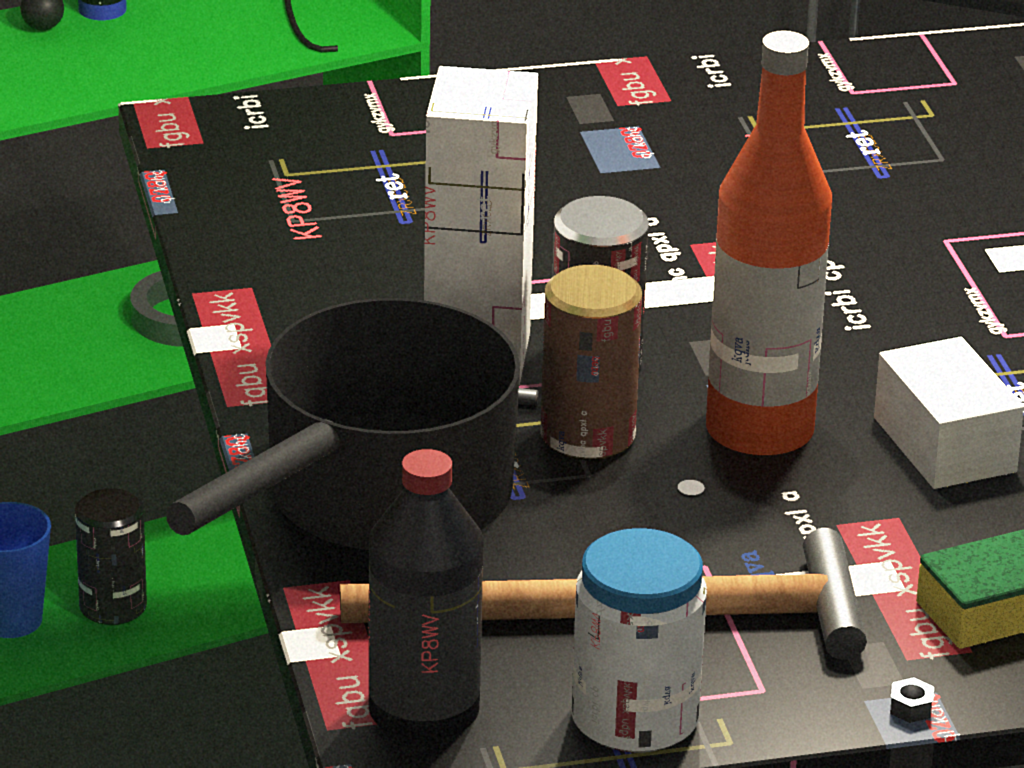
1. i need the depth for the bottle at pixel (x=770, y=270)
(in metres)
Estimated at 2.66 metres.
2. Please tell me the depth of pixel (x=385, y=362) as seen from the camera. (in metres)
2.74 metres, roughly.
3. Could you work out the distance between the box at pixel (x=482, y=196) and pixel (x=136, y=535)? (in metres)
I'd say 1.18 metres.
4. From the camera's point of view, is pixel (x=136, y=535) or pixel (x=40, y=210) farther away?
It would be pixel (x=40, y=210).
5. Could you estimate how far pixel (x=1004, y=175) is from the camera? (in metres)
3.08 metres or so.
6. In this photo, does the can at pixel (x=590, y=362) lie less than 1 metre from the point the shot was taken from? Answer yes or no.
no
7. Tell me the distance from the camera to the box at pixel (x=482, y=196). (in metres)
Roughly 2.73 metres.
